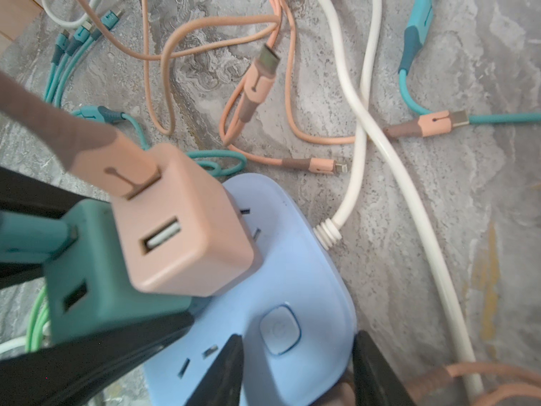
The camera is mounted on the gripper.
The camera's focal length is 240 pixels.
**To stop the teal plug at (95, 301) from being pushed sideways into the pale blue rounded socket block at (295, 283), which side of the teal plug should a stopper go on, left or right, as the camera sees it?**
right

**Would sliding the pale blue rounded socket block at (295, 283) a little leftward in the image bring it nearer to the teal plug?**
yes

